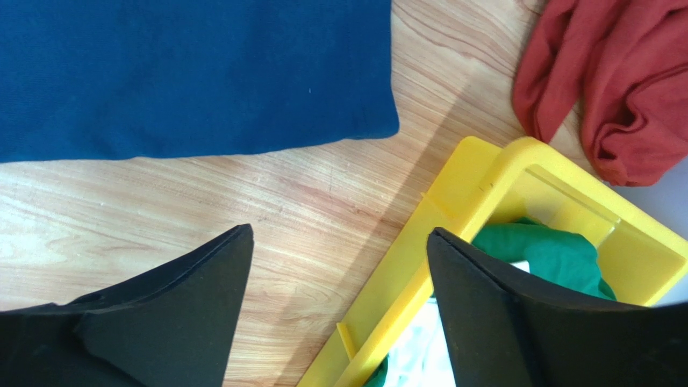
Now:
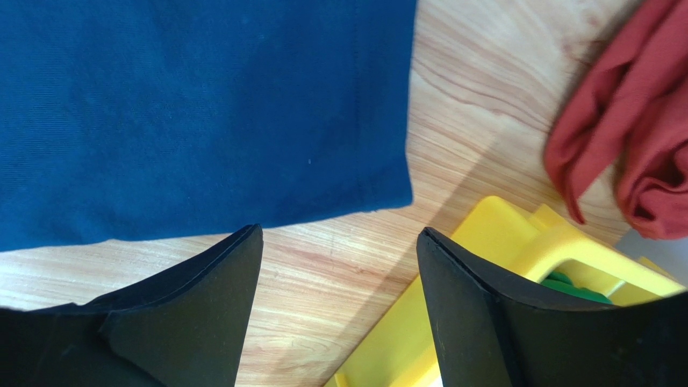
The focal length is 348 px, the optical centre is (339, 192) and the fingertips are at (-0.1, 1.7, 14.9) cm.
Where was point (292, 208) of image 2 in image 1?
[296, 132]
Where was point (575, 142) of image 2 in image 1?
[537, 85]
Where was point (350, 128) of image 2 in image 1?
[343, 62]
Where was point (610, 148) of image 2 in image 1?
[568, 91]
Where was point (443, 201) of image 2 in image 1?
[427, 141]
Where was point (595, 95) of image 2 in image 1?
[548, 40]
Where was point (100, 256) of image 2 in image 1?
[128, 179]
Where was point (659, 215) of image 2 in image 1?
[619, 155]
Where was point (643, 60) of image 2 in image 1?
[581, 5]
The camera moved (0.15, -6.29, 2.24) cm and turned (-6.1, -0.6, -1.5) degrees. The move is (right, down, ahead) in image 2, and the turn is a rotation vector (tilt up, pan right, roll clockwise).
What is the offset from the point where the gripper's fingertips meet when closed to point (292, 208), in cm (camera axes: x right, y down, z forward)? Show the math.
Same point in image 1: (296, 132)
Lens distortion: small
Without the rotation = (296, 132) rotated by (6.1, 0.6, 1.5) degrees = (301, 92)
Parallax in y = 92 - 208 = -116 px
Pixels from centre = 92 - 192 = -100 px
Depth = (focal length * move down - pixels from centre * move ahead) / parallax = (348 * (-6.29) - (-100) * 2.24) / (-116) = (-2188.92 - (-224)) / (-116) = -1964.92 / (-116) = 16.9 cm
Right of the camera = (x - centre x) * depth / focal length = (292 - 339) * 16.9 / 348 = -2.3 cm
Down from the camera = (y - centre y) * depth / focal length = (208 - 192) * 16.9 / 348 = 0.8 cm
From the fingertips = (right, down, depth) - fingertips = (-2.3, 0.8, 16.9) - (-0.1, 1.7, 14.9) = (-2.2, -0.9, 2.0) cm
Between the fingers? no
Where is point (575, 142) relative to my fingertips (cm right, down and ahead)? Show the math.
Same point in image 1: (537, 85)
Lens distortion: small
Without the rotation = (537, 85) rotated by (6.1, 0.6, 1.5) degrees = (553, 48)
Parallax in y = 48 - 142 = -94 px
Pixels from centre = 48 - 192 = -144 px
Depth = (focal length * move down - pixels from centre * move ahead) / parallax = (348 * (-6.29) - (-144) * 2.24) / (-94) = (-2188.92 - (-322.56)) / (-94) = -1866.36 / (-94) = 19.9 cm
Right of the camera: about 13.7 cm
Down from the camera: about -2.9 cm
From the fingertips = (right, down, depth) - fingertips = (13.7, -2.9, 19.9) - (-0.1, 1.7, 14.9) = (13.8, -4.6, 5.0) cm
Between the fingers? no
